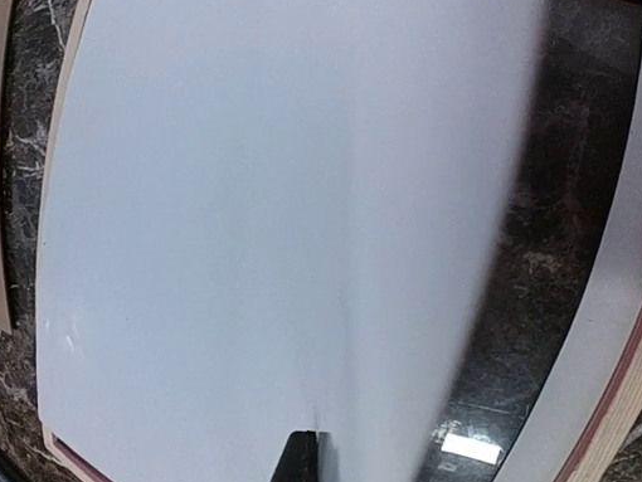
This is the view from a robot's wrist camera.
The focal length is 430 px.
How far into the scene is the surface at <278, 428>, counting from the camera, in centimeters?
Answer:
about 19.8 centimeters
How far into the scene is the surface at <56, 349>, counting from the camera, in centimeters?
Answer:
about 25.9 centimeters
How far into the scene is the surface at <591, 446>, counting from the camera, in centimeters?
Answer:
about 13.5 centimeters
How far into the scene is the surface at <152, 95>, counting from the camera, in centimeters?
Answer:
about 20.0 centimeters
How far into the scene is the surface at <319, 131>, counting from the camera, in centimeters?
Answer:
about 17.4 centimeters
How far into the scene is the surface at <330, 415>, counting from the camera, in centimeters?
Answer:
about 18.8 centimeters
